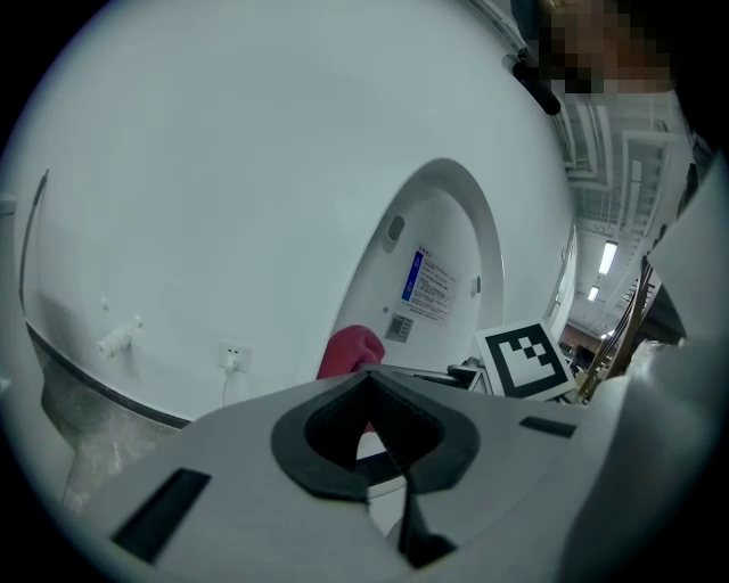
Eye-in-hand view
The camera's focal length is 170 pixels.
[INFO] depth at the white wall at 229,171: 24.5 cm
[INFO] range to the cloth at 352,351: 18.2 cm
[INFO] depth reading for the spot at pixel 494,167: 49.2 cm
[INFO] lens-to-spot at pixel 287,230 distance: 32.9 cm
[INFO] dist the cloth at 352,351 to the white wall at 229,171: 40.1 cm
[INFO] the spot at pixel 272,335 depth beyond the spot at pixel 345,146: 6.9 cm
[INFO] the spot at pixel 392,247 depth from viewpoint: 22.8 cm
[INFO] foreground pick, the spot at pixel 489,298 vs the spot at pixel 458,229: The spot at pixel 458,229
